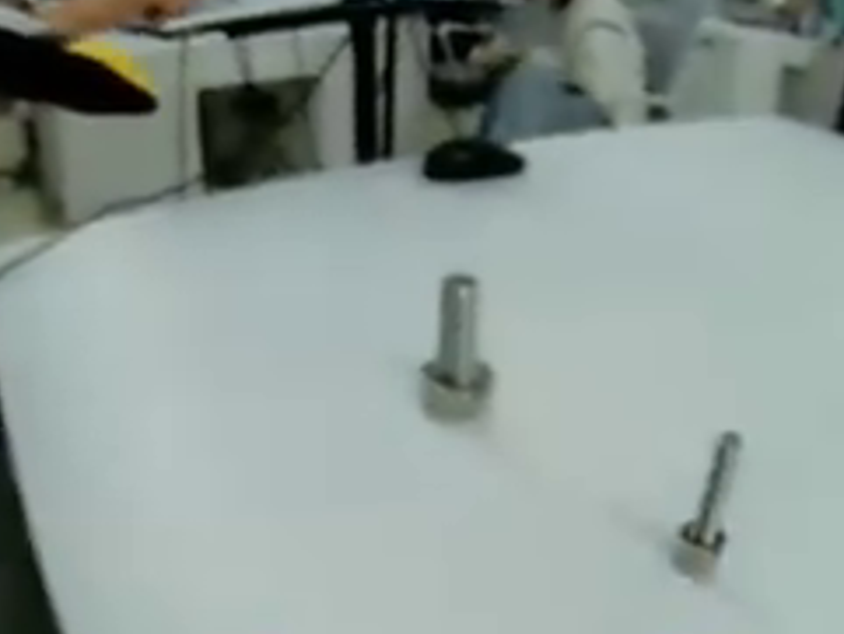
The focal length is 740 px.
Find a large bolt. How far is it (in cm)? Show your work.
Location: (457, 383)
Endpoints: (447, 279), (461, 418)
Size in pixels = √((461 − 447)² + (418 − 279)²) = 140 px
True size ≈ 6.9 cm
Depth = focal length × true size / size in pixels = 740 × 6.9 / 140 = 36.5 cm
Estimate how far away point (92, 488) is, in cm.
29.9
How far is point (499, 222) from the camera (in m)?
0.606
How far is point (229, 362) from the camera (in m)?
0.399
